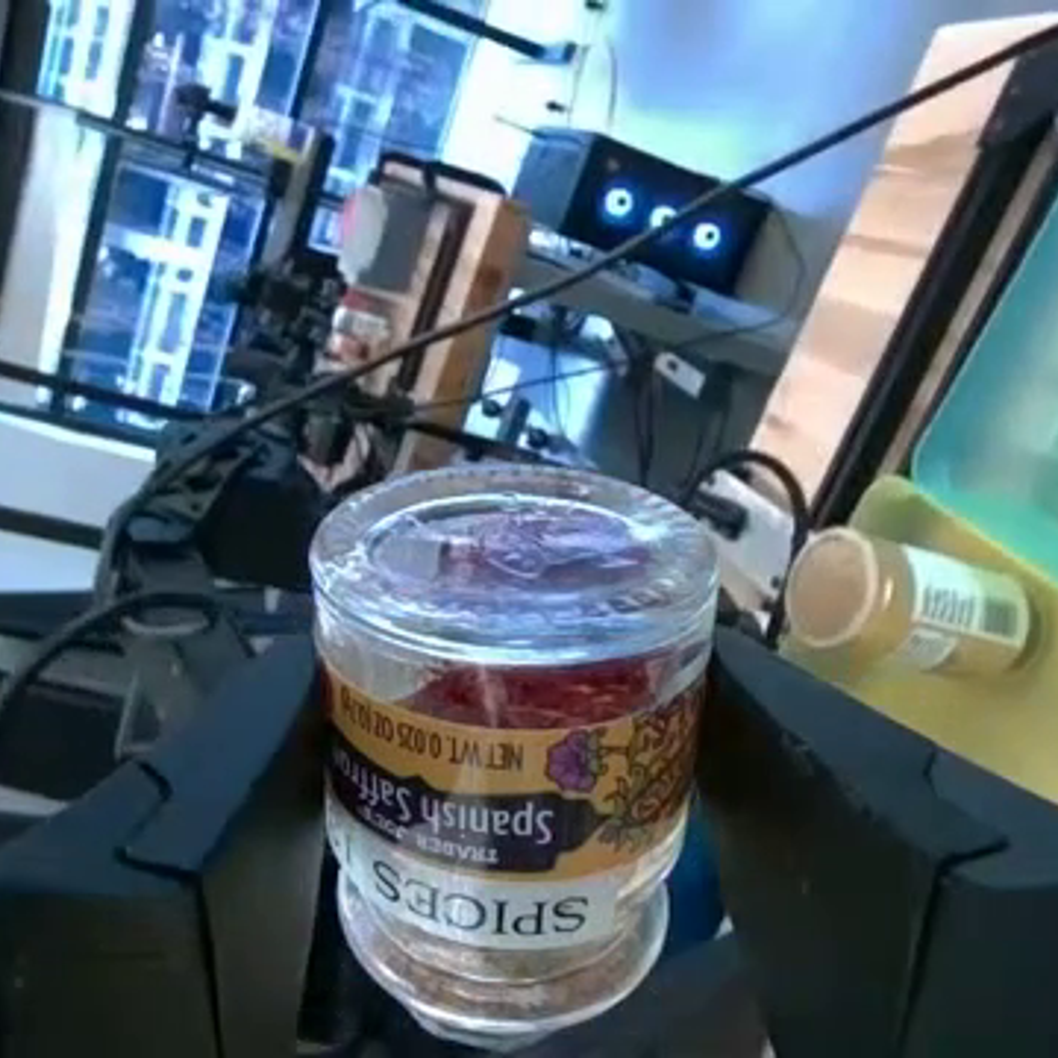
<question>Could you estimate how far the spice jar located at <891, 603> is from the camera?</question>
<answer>42.6 centimetres</answer>
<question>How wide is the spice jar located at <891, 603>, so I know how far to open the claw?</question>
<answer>5.3 centimetres</answer>
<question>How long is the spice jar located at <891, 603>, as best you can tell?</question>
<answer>11.4 centimetres</answer>
